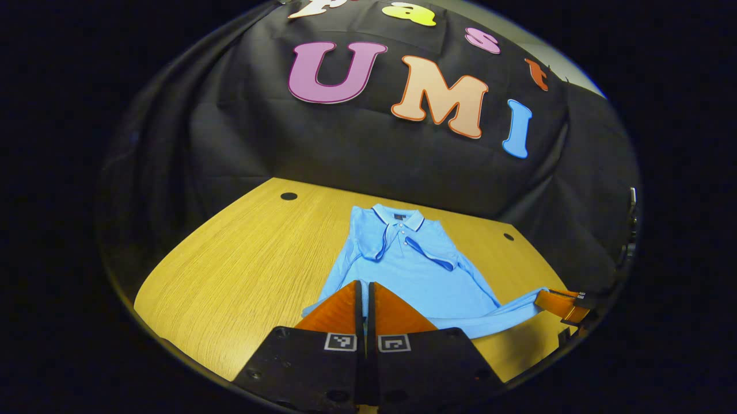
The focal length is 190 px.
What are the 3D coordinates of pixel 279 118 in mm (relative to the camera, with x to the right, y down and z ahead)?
(-301, -357, 494)

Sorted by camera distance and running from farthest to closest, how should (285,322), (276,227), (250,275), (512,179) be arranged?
(512,179)
(276,227)
(250,275)
(285,322)

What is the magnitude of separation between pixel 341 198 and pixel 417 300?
0.424 metres

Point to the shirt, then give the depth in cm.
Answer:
[403,270], 33.8 cm

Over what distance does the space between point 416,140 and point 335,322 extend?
59.2cm

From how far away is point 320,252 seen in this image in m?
0.348

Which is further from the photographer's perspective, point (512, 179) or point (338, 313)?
point (512, 179)

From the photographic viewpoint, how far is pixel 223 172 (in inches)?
21.05

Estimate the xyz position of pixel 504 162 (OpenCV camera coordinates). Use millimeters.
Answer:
(524, -214, 548)

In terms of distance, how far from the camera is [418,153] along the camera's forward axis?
0.567m

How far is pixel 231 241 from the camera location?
301 millimetres

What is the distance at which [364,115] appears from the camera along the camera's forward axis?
1.648 ft

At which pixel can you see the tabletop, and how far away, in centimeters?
[230, 276], 23.1 centimeters

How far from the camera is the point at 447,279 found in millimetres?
326

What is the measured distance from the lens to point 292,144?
1.809ft

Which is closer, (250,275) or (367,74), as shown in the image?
(250,275)

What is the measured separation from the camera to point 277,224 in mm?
396

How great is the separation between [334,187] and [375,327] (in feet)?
1.973

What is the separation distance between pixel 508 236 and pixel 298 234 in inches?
27.92
